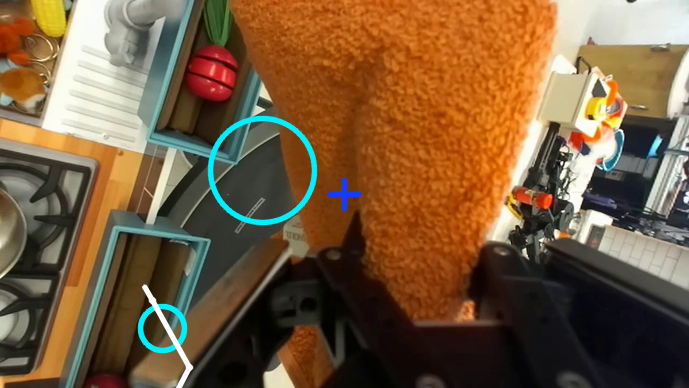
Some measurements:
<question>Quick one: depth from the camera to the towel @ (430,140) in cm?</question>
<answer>11.6 centimeters, roughly.</answer>
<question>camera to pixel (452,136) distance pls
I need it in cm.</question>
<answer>11.5 centimeters from the camera.</answer>
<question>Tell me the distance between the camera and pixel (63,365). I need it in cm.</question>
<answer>That's 48.3 centimeters.</answer>
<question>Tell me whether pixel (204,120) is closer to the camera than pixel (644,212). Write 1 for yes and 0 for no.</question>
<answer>1</answer>
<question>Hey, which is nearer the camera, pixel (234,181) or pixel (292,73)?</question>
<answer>Pixel (292,73) is closest.</answer>
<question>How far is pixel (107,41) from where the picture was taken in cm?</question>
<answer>Around 44.2 centimeters.</answer>
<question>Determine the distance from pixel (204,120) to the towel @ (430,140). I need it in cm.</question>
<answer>About 40.0 centimeters, straight-line.</answer>
